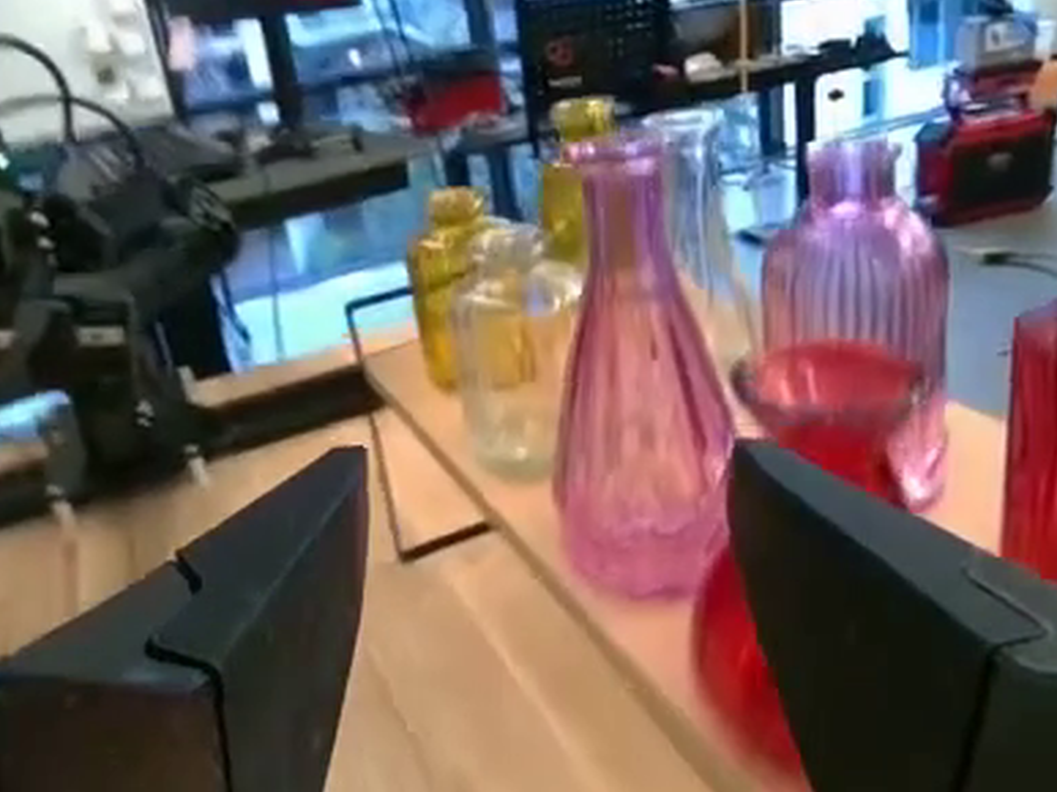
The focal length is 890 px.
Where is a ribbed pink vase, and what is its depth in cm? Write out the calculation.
Position in the image: (648, 427)
Edges: (638, 593), (658, 140)
Size in pixels = √((658 - 638)² + (593 - 140)²) = 453 px
Real size ≈ 14.4 cm
Depth = focal length × real size / size in pixels = 890 × 14.4 / 453 = 28.3 cm
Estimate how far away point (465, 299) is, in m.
0.372
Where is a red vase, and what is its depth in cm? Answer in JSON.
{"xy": [828, 394], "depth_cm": 20.3}
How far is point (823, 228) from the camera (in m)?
0.298
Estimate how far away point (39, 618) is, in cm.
58.0
